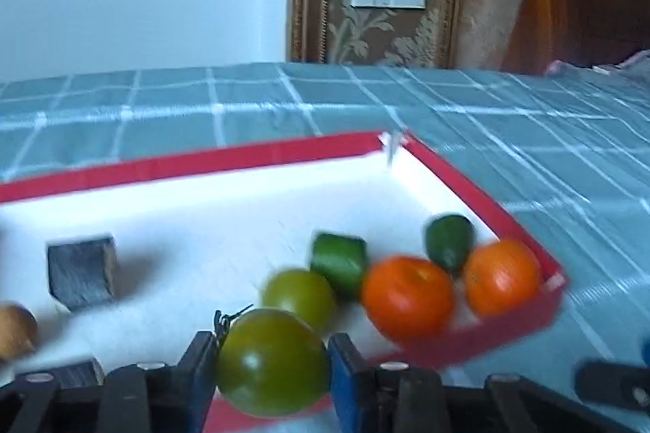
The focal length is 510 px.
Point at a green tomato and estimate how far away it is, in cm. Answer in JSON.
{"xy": [272, 359], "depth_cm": 12.9}
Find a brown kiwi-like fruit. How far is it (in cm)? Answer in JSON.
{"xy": [9, 328], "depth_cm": 19.6}
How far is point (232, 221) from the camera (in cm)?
31.0
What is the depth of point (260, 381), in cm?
12.8
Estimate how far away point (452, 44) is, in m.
0.988
